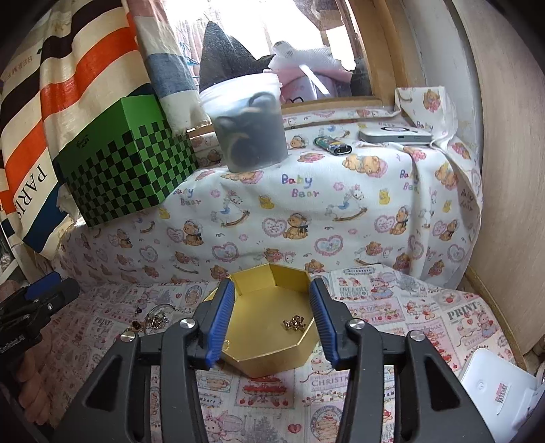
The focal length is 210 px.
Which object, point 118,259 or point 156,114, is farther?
point 118,259

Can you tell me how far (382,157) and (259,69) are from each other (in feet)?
1.187

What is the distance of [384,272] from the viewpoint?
243mm

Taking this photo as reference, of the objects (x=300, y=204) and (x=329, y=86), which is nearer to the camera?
(x=300, y=204)

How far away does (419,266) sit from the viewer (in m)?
0.223

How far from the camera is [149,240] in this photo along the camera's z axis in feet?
0.883

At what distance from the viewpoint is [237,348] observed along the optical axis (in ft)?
0.633

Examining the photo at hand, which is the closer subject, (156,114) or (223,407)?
(223,407)

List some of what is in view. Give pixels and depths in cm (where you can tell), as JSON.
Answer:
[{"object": "small gold jewel", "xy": [294, 322], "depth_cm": 20.7}, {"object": "white gadget", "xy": [493, 388]}, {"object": "lighter", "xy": [332, 143], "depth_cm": 22.5}, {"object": "gold octagonal box", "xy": [273, 361], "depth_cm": 14.9}]

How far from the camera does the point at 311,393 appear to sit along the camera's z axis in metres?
0.138

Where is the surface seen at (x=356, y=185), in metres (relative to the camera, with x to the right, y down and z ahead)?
(0.087, -0.045, 0.200)

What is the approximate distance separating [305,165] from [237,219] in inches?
3.90

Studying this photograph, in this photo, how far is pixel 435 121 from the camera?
0.192 meters

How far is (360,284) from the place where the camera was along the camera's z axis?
0.237 m

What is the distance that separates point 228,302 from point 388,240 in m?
0.219

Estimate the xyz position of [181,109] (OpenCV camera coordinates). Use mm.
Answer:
(-114, -150, 212)

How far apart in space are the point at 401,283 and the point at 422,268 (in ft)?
0.129

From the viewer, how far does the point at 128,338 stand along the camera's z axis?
0.195 ft
